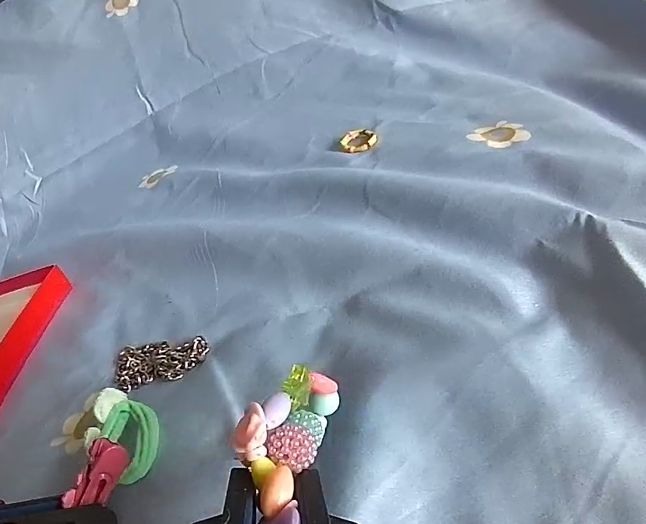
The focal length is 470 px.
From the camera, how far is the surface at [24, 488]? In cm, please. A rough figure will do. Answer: 19
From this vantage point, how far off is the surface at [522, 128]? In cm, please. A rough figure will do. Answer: 31
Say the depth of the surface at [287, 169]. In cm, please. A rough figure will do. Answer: 36
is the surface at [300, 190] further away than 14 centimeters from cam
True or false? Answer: True
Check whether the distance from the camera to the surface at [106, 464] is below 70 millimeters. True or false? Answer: False
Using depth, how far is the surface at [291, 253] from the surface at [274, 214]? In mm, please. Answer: 57
